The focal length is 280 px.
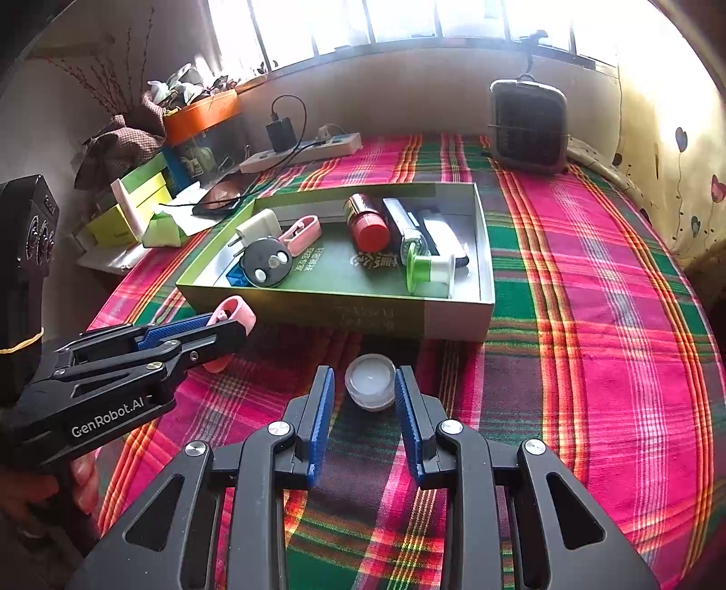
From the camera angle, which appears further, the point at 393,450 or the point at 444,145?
the point at 444,145

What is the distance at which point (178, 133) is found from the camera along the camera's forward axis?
46.3cm

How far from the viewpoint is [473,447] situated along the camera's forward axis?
0.07 meters

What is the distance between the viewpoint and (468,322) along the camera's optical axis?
0.15 m

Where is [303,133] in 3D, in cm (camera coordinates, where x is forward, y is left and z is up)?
(58.2, 14.0, 42.0)

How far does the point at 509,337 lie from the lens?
154 mm

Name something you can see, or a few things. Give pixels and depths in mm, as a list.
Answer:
- white cap [370, 381]: 137 mm
- plaid cloth [590, 317]: 147 mm

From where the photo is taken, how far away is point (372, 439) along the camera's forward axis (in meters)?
0.13

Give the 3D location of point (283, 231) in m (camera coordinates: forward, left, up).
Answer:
(0.289, 0.084, 0.079)

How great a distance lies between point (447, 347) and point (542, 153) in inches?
12.73

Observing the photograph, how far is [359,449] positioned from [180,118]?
718 millimetres

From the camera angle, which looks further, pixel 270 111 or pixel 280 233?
pixel 270 111

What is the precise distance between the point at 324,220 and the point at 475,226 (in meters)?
0.15

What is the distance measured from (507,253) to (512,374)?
0.361 ft

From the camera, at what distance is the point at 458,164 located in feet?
1.14

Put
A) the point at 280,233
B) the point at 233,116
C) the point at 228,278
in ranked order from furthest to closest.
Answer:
the point at 233,116, the point at 280,233, the point at 228,278

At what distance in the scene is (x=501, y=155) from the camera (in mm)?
316

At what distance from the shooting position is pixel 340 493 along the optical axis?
114mm
